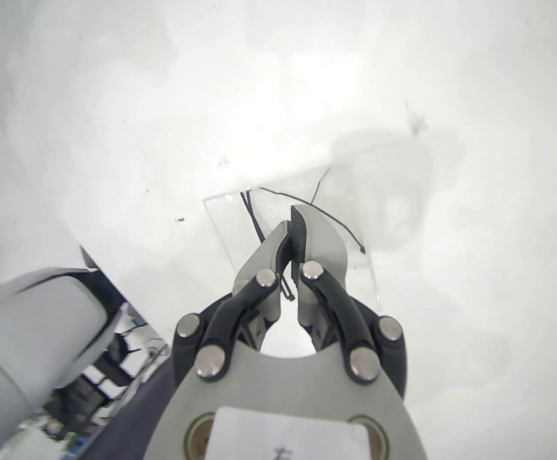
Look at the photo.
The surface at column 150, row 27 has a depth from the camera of 5.3 inches.
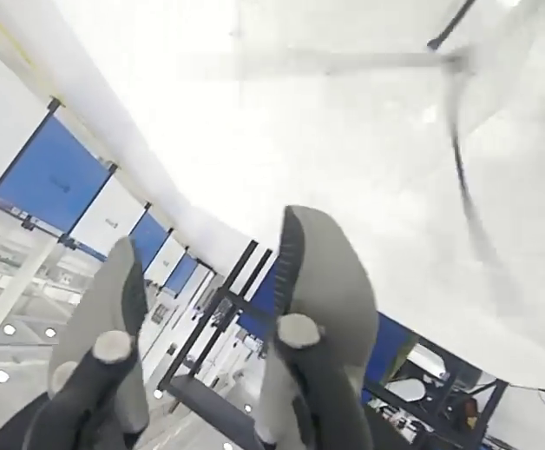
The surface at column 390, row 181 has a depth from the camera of 11.9 inches.
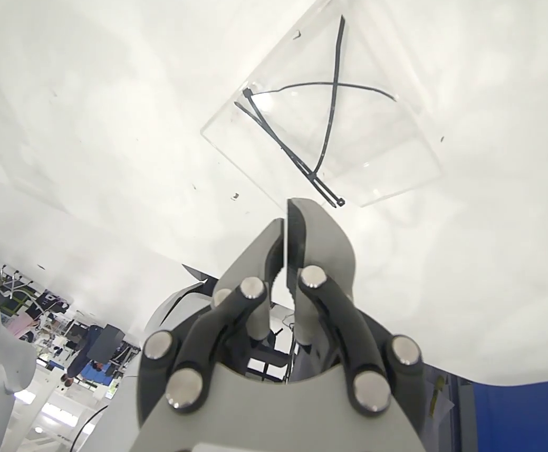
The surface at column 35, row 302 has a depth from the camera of 147.9 inches.
